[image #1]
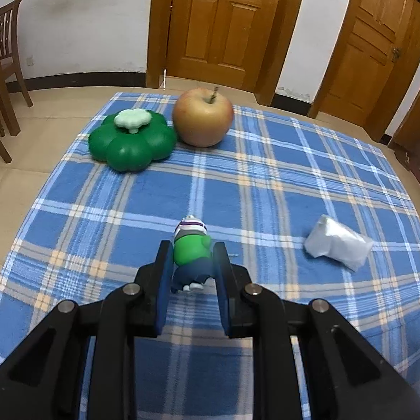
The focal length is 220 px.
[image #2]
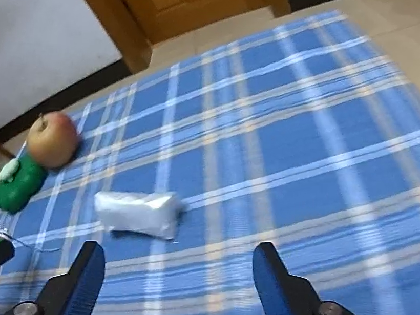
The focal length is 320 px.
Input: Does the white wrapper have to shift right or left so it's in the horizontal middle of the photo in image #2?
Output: Right.
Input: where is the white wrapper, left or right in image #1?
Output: Right.
